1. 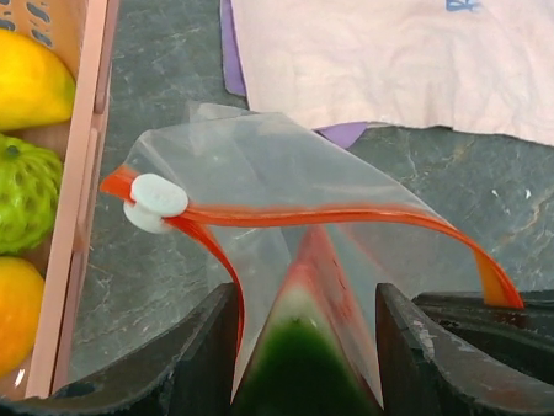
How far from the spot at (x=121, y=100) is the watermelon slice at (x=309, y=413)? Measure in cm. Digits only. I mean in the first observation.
30.6
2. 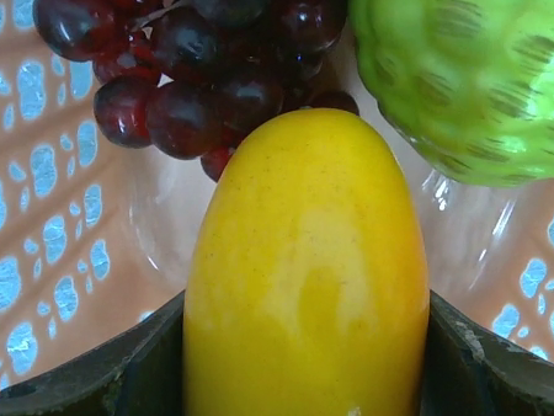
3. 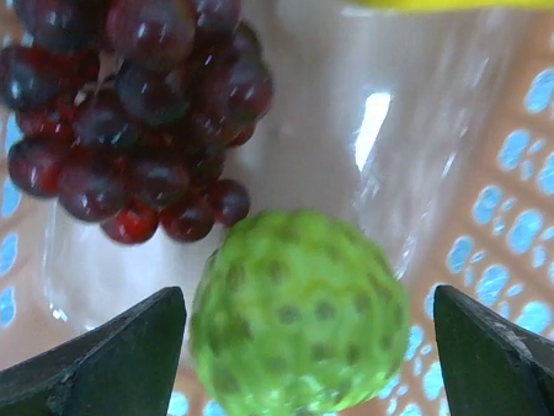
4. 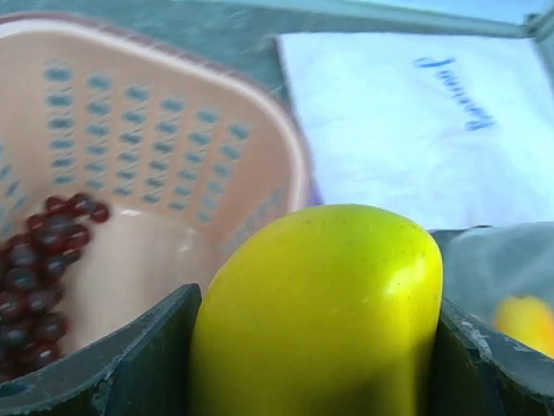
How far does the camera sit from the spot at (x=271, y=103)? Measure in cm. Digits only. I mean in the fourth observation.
29.7
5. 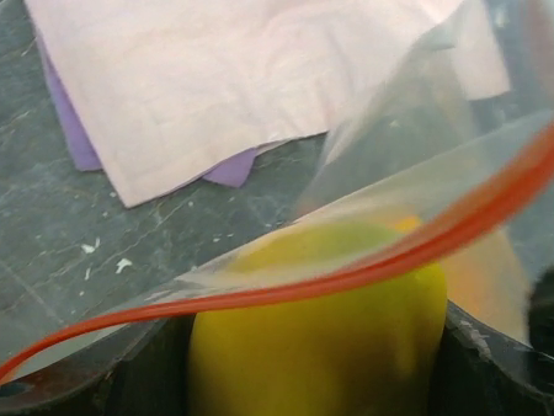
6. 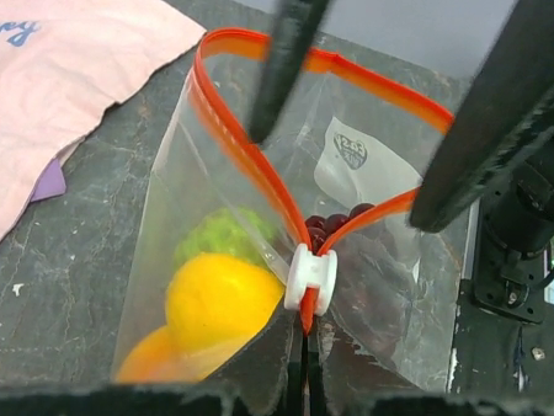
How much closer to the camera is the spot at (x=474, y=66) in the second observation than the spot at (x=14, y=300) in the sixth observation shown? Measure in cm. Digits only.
28.9
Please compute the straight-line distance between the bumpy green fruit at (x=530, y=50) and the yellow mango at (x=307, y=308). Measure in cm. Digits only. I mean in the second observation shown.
6.2
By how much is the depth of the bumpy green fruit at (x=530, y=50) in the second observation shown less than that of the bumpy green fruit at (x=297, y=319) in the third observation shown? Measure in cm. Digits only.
5.2
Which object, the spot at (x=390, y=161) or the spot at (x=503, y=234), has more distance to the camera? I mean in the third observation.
spot at (x=390, y=161)
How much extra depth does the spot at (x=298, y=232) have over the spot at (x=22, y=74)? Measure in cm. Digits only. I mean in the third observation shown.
3.2
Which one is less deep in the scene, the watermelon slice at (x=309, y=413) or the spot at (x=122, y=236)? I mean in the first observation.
watermelon slice at (x=309, y=413)
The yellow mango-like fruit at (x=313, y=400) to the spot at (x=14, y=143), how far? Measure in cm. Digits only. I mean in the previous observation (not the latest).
31.9
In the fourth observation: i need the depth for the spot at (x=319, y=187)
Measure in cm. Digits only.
49.2
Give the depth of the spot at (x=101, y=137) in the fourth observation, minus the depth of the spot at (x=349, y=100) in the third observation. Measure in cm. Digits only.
14.2
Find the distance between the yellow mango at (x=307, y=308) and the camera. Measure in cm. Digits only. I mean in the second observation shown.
8.6
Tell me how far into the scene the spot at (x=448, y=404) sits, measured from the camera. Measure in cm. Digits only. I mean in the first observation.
7.0
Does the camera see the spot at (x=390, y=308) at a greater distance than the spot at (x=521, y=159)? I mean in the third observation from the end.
no
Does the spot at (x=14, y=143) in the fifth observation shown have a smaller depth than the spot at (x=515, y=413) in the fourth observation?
no
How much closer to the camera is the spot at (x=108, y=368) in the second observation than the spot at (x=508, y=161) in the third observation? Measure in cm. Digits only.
8.3
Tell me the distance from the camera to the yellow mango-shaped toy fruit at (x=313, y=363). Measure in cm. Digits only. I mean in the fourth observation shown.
9.8
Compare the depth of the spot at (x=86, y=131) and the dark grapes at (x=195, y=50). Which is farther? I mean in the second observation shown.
spot at (x=86, y=131)
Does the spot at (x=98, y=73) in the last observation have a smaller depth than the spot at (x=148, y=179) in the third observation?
no
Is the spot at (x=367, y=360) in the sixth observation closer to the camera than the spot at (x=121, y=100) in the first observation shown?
yes
